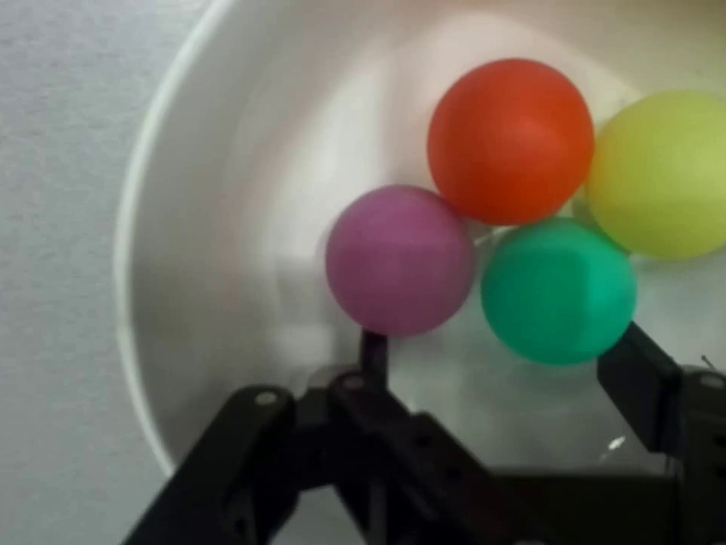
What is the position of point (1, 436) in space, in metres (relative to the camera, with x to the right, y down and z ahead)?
(-0.134, 0.061, 0.212)

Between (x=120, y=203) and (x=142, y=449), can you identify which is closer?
(x=120, y=203)

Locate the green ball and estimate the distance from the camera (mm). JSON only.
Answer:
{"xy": [559, 290], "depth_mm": 130}

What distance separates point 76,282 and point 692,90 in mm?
188

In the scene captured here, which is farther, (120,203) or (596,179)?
(120,203)

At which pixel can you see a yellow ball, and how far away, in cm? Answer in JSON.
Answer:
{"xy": [677, 174], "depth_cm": 11.9}

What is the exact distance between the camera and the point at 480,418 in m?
0.183

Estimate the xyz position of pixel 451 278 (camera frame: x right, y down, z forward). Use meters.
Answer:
(0.022, 0.002, 0.136)

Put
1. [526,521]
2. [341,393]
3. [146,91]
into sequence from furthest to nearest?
[146,91]
[341,393]
[526,521]

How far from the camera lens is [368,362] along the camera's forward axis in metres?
0.135

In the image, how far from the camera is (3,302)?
193 millimetres

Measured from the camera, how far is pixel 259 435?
0.342ft

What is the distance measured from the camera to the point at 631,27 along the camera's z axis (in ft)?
0.430

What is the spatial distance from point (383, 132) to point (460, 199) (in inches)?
1.44

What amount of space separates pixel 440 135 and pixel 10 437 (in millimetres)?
194

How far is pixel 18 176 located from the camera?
0.179m

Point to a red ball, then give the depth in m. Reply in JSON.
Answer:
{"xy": [511, 141], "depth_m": 0.116}

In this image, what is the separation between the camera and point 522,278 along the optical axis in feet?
0.438

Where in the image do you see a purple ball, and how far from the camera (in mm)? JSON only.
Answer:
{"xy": [401, 261], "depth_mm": 132}

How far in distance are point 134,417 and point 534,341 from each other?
14.8 centimetres

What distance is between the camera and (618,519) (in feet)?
0.275
